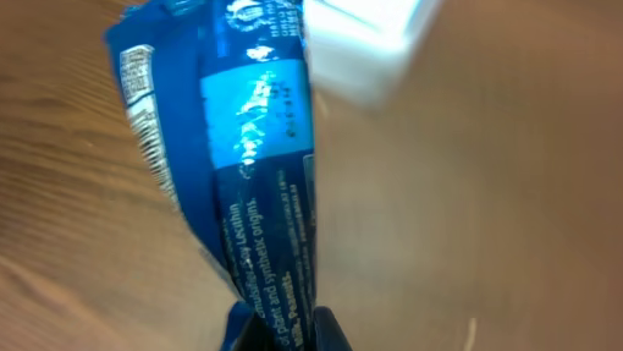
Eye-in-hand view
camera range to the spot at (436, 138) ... 30.2 centimetres
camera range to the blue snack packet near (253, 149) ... 6.6 centimetres
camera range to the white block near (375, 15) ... 24.8 centimetres
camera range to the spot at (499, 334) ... 27.4 centimetres
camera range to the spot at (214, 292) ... 26.9 centimetres
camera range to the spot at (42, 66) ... 29.9 centimetres
